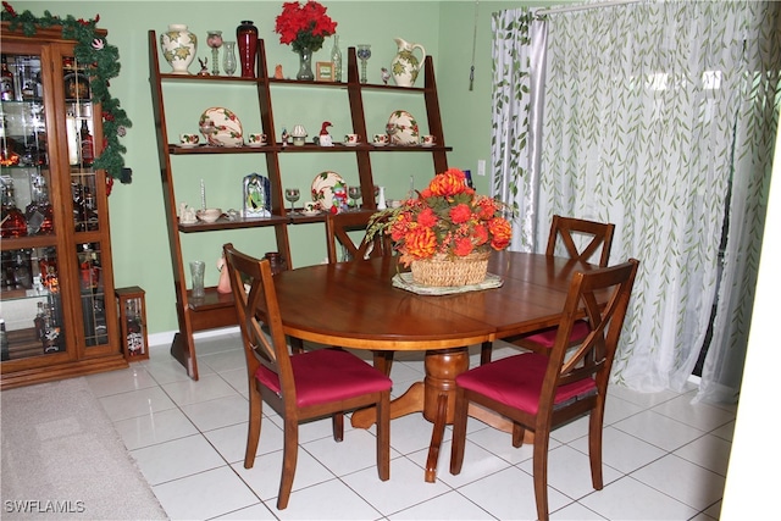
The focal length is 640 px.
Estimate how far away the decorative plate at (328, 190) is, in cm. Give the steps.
Edges: (313, 201), (340, 175)
Physical size ≈ 26.0 cm
Size in the image = √((340 - 313)² + (201 - 175)²) = 37 px
Depth = focal length × physical size / size in the image = 640 × 26.0 / 37 = 449.7 cm
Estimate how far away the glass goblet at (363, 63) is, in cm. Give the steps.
Edges: (364, 44), (364, 83)
Physical size ≈ 27.8 cm
Size in the image = 83 - 44 = 39 px
Depth = focal length × physical size / size in the image = 640 × 27.8 / 39 = 456.2 cm
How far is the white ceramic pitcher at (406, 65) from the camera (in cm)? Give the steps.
Edges: (402, 38), (402, 86)
Physical size ≈ 35.0 cm
Size in the image = 86 - 38 = 48 px
Depth = focal length × physical size / size in the image = 640 × 35.0 / 48 = 466.7 cm
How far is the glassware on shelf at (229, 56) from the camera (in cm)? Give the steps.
Edges: (229, 41), (229, 76)
Physical size ≈ 21.8 cm
Size in the image = 76 - 41 = 35 px
Depth = focal length × physical size / size in the image = 640 × 21.8 / 35 = 398.6 cm
